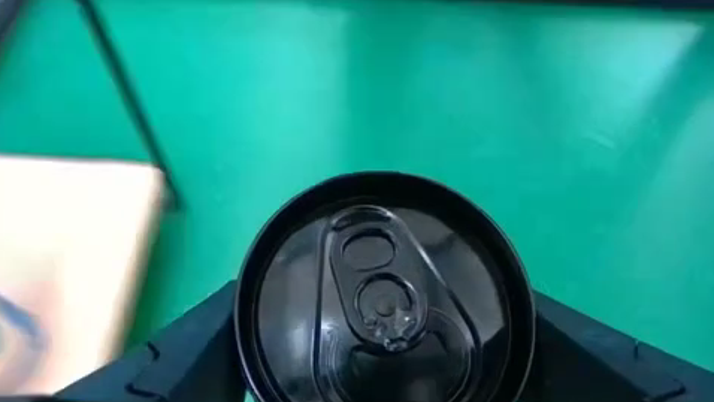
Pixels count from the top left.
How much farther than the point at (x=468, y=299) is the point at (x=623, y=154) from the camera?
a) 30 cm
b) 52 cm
a)
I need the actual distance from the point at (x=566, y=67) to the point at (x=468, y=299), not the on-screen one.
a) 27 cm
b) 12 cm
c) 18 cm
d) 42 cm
d)
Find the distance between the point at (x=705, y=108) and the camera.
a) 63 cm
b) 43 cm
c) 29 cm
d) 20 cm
b)
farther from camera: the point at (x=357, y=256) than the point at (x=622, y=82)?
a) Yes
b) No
b)
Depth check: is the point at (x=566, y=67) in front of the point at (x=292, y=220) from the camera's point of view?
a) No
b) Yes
a)
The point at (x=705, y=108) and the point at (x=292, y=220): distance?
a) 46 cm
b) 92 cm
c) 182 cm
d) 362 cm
a)
